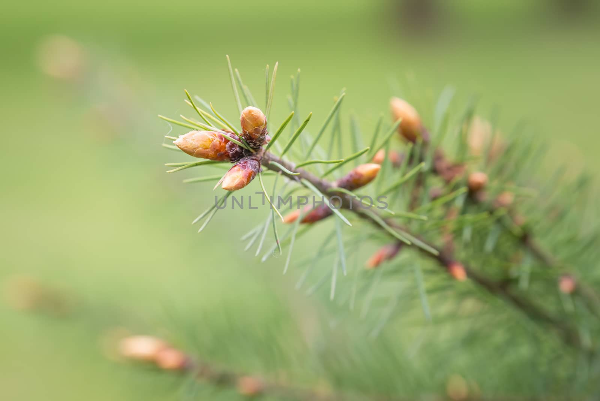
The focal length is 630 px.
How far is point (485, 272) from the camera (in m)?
0.218
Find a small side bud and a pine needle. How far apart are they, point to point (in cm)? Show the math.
Small side bud: at (205, 145), depth ~ 15.0 cm
Pine needle: at (324, 125), depth ~ 16.3 cm
Gap in the image plane ~ 3.0 cm
Depth gap = 16.3 - 15.0 = 1.3 cm
Straight-line distance = sqrt(gap in the image plane**2 + depth gap**2) = sqrt(3.0**2 + 1.3**2) = 3.3 cm
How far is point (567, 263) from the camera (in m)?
0.213
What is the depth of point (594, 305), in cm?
21.7
